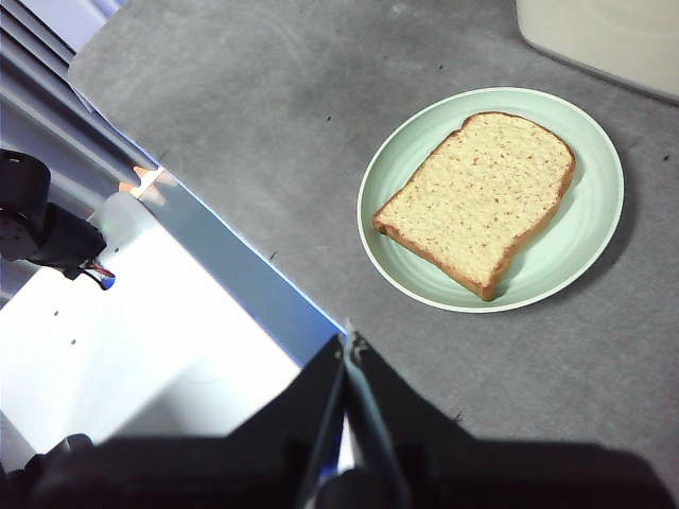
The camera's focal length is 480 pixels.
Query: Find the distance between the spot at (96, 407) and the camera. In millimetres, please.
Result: approx. 449 mm
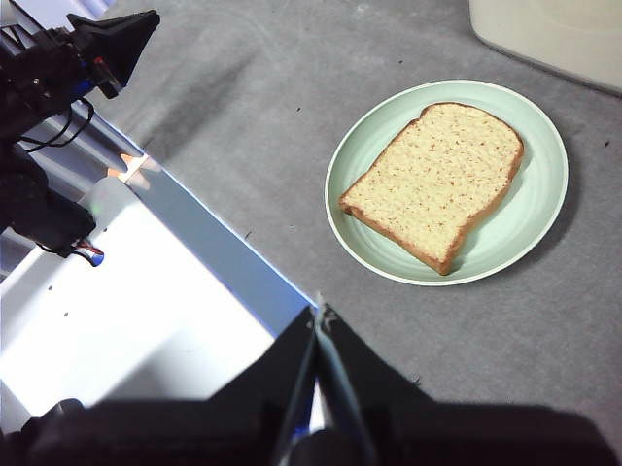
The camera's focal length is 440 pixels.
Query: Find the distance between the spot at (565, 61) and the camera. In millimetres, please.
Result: approx. 368 mm
